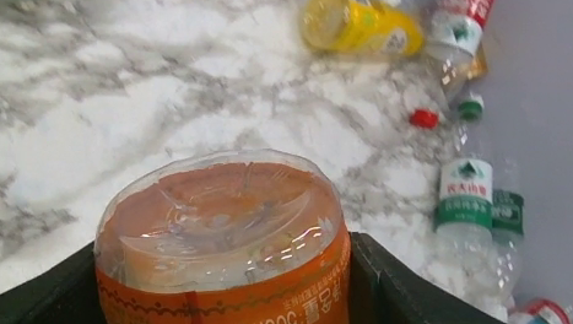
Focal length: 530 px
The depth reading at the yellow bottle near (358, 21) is 58.6 cm.
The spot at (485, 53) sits 77.3 cm from the camera.
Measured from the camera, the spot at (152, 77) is 48.7 cm away.
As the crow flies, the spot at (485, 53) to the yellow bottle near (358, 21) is 27.6 cm.
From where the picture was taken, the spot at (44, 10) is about 44.0 cm away.
